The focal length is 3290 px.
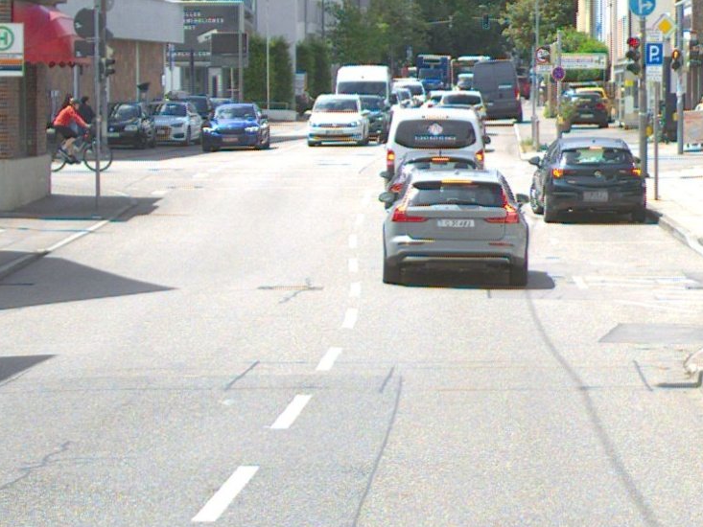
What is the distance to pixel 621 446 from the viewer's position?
2040cm

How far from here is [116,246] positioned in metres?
50.7

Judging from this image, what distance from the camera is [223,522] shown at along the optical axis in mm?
15958

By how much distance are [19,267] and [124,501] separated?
93.5ft

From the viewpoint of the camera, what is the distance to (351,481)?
718 inches

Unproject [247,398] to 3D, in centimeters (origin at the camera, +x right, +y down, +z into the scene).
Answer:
(-76, 99, 2429)

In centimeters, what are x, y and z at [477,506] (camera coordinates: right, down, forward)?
(63, 122, 1659)

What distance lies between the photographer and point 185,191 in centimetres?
6782

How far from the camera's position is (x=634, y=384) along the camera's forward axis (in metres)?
25.5

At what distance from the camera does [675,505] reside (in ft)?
55.0

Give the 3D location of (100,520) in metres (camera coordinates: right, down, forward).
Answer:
(-1.20, 1.22, 15.77)

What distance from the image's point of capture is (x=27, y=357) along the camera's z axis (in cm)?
2963

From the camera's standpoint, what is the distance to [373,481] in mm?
18224
